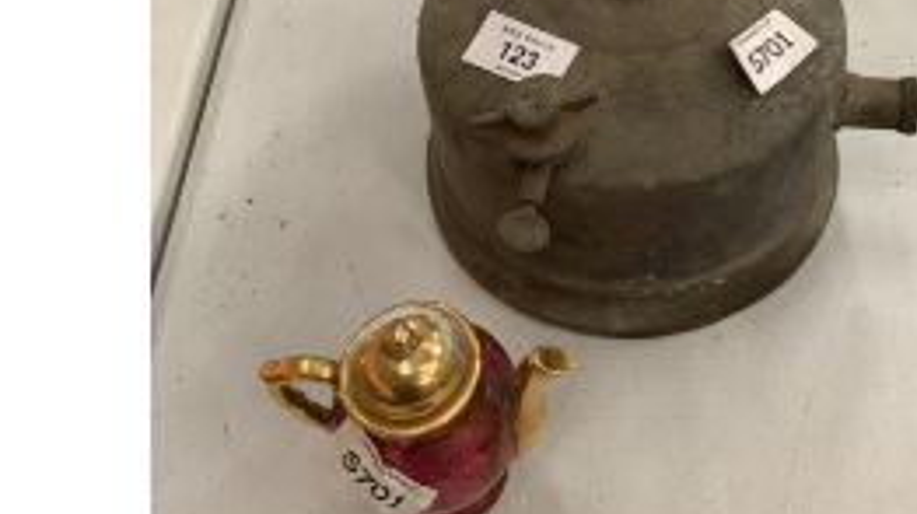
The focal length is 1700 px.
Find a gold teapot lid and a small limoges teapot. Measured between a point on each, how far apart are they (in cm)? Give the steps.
Gold teapot lid: pixel (411, 368), depth: about 44.9 cm
Small limoges teapot: pixel (425, 410), depth: about 45.1 cm
Gap across the image: about 1.2 cm
Depth gap = 45.1 - 44.9 = 0.2 cm
Straight-line distance = sqrt(gap across the image^2 + depth gap^2) = sqrt(1.2^2 + 0.2^2) = 1.2 cm
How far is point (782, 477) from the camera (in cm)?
53.1
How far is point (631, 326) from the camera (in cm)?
55.1
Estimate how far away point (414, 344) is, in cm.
45.2
